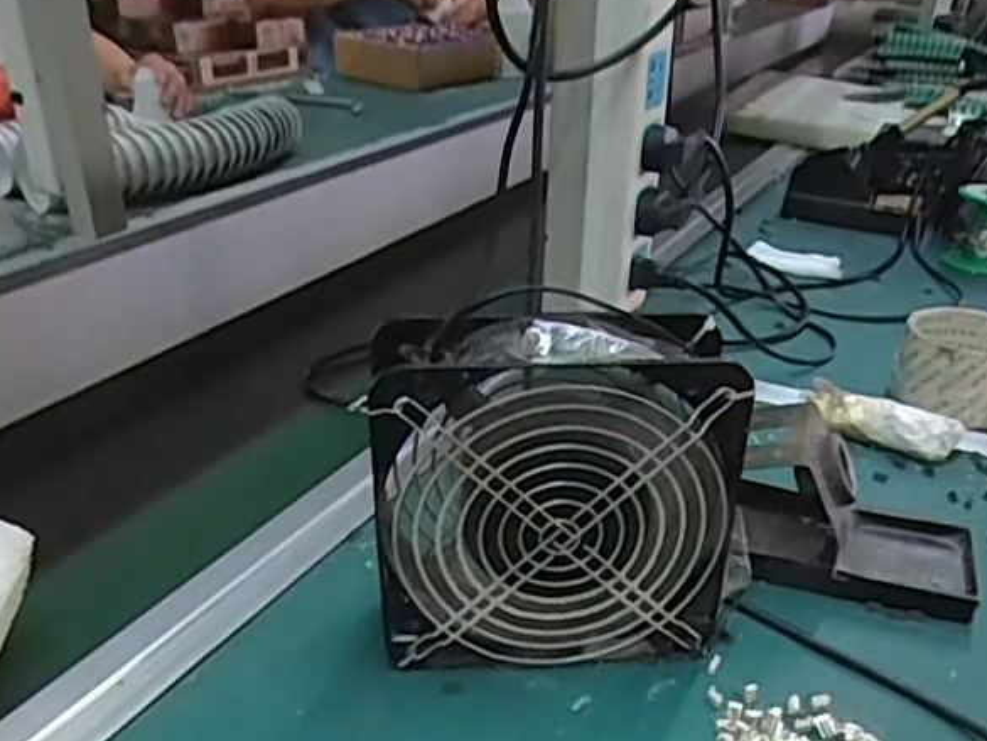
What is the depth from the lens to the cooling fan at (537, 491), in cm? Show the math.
Edges: (368, 437), (748, 437)
True size across the view ≈ 16.4 cm
Apparent size = 748 - 368 = 380 px
Focal length ≈ 950 px
Depth = focal length × true size / apparent size = 950 × 16.4 / 380 = 41.0 cm
